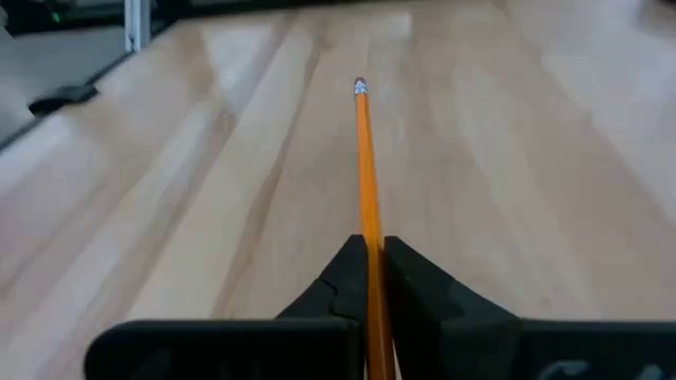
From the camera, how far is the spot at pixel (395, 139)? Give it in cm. It's about 21.4 cm away.
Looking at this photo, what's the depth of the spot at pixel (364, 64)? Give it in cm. I'd say 30.2 cm.
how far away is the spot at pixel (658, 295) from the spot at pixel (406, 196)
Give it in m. Roughly 0.104 m in a straight line.
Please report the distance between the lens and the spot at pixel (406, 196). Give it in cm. Maybe 17.7 cm.
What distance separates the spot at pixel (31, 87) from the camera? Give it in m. The depth is 0.356 m.
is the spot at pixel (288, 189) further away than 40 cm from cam No
